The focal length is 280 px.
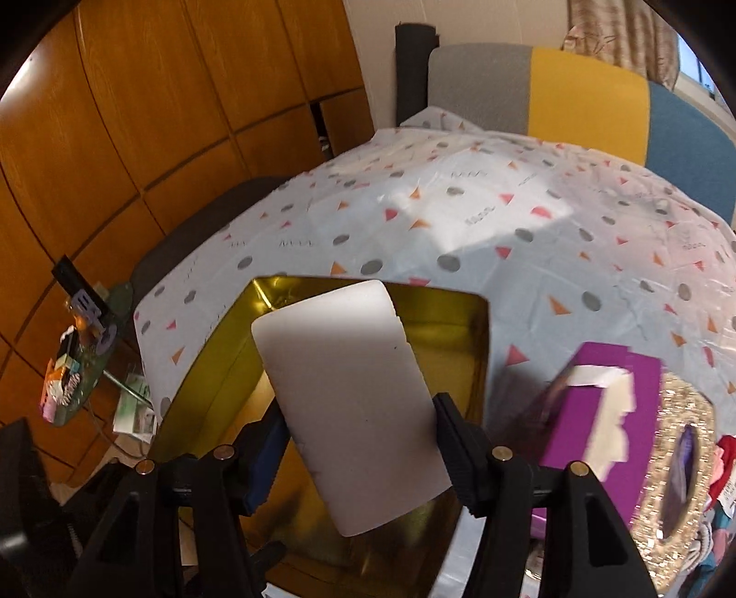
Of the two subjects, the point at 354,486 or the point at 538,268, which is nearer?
the point at 354,486

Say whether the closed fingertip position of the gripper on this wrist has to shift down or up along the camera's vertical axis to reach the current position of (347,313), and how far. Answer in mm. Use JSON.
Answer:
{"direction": "up", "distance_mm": 39}

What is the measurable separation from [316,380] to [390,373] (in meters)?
0.030

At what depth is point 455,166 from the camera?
1.496ft

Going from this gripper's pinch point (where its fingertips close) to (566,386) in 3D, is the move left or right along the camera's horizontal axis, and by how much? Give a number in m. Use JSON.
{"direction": "right", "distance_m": 0.102}

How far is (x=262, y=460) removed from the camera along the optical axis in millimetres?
77

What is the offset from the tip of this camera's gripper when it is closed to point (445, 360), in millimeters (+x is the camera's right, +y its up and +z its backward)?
(81, -4, -137)

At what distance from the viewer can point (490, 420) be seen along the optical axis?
0.222 meters

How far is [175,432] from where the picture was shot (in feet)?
0.766

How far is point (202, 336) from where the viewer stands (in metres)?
0.367

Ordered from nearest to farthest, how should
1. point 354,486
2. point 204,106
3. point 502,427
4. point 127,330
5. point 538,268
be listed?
point 354,486 < point 502,427 < point 538,268 < point 127,330 < point 204,106

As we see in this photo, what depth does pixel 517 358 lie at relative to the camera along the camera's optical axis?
0.250 m

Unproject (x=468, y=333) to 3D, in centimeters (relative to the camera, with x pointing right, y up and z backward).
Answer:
(11.0, -1.4, -27.8)

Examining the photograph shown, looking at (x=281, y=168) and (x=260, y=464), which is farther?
(x=281, y=168)

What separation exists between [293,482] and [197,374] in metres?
0.155

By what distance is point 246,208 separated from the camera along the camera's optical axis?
64.2cm

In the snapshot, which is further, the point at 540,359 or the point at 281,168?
the point at 281,168

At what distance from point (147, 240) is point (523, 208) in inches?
41.57

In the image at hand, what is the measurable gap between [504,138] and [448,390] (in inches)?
30.01

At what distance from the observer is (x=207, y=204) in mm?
763

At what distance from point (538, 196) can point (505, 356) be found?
1.092 feet

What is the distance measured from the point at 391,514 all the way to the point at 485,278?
295 millimetres

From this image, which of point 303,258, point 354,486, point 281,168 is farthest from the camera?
point 281,168

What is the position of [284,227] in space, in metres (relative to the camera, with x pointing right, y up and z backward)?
(-0.148, 0.176, -0.498)

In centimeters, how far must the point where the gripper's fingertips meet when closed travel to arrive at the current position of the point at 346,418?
2.4

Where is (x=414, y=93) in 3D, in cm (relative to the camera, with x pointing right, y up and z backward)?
(20.0, 87.7, -81.2)

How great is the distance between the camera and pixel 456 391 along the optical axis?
9.60 inches
